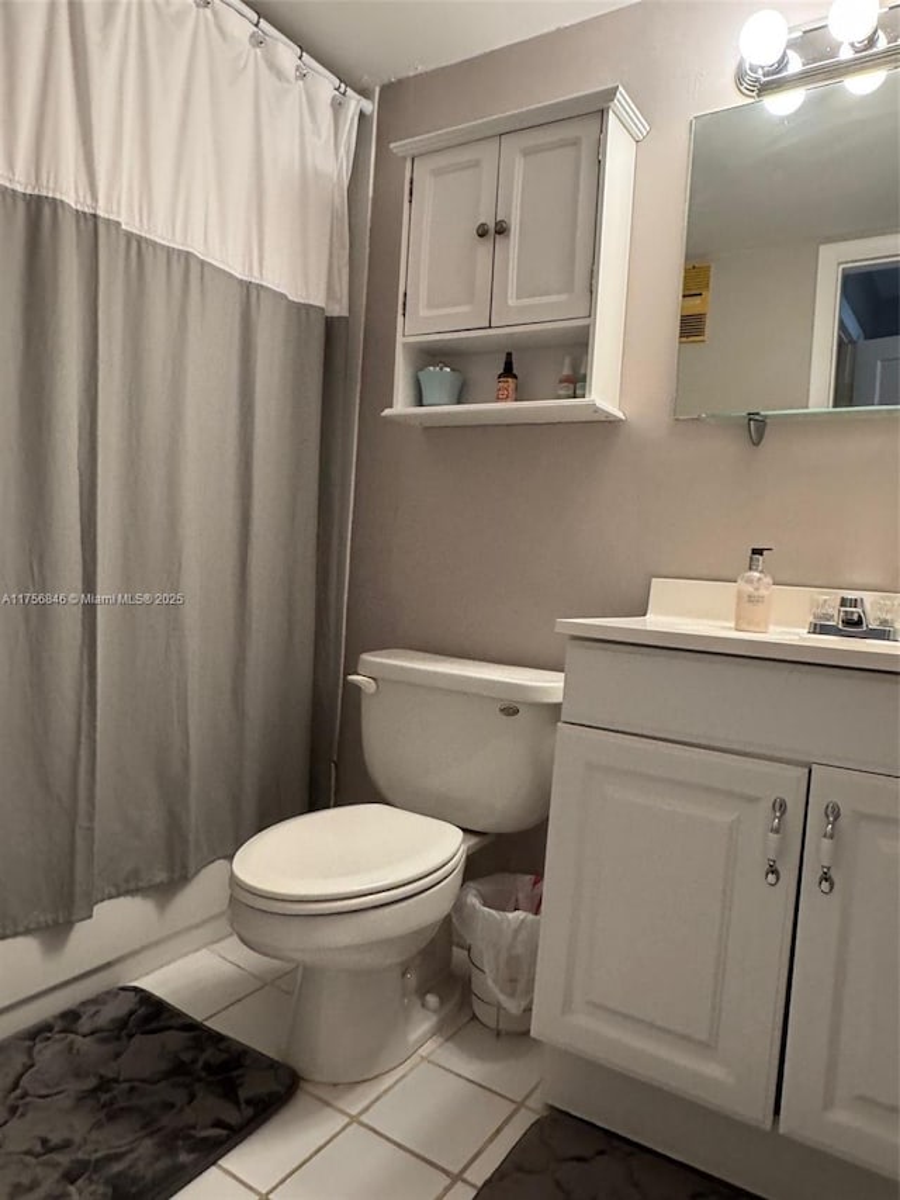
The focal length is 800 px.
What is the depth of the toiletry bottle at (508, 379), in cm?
181.9
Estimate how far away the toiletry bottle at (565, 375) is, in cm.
174.0
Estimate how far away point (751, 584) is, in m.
1.467
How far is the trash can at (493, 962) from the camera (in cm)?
159.6
